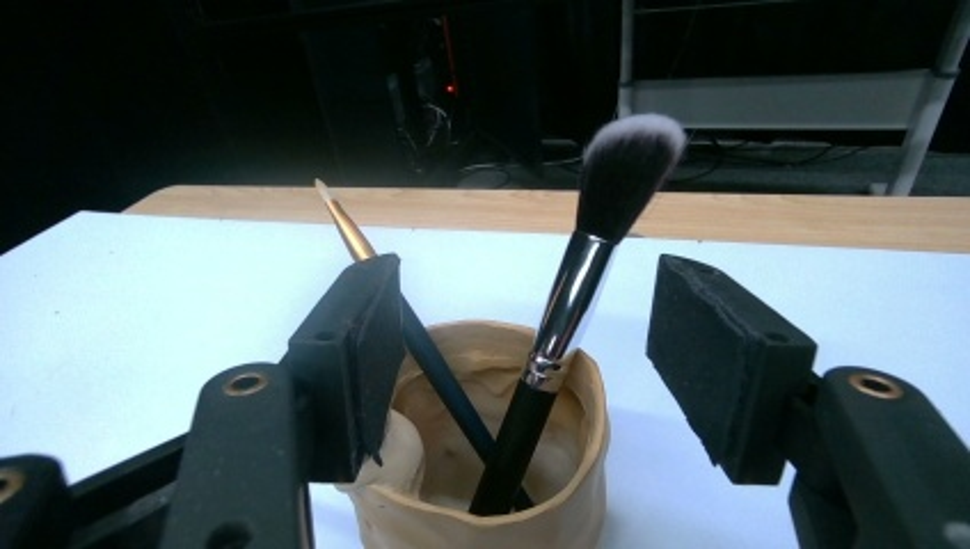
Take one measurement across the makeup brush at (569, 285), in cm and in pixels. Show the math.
Real size ~ 11.1 cm
Edges: (485, 465), (650, 115)
Apparent size = sqrt((650 - 485)**2 + (465 - 115)**2) = 387 px
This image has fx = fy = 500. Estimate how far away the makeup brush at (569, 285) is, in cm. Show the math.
Distance from the camera = focal length * real size / apparent size = 500 * 11.1 / 387 = 14.3 cm
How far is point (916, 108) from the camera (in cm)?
122.9
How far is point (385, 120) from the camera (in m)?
1.545
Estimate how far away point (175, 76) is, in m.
1.284
